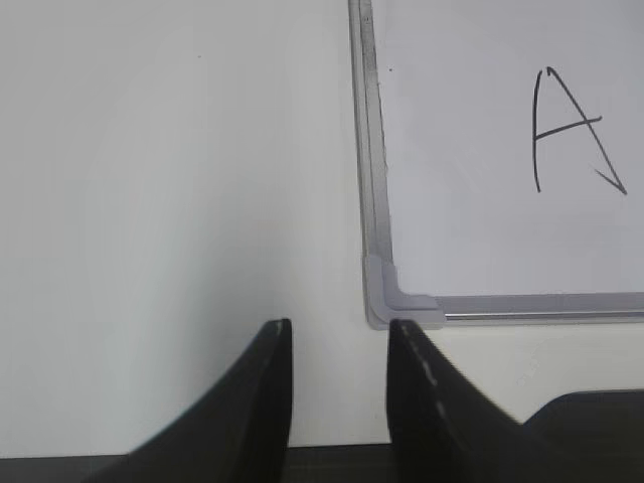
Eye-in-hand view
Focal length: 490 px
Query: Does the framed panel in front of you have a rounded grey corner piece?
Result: Yes, it does
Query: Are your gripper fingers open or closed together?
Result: Open, with a gap between them
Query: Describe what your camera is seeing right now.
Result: Two dark gripper fingers are in front of a pale surface, with part of a grey-framed whiteboard that has dark handwriting on it at the upper right.
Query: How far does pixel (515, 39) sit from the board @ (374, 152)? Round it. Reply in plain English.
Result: The real-world distance between the board @ (374, 152) and pixel (515, 39) is approximately 16 centimetres.
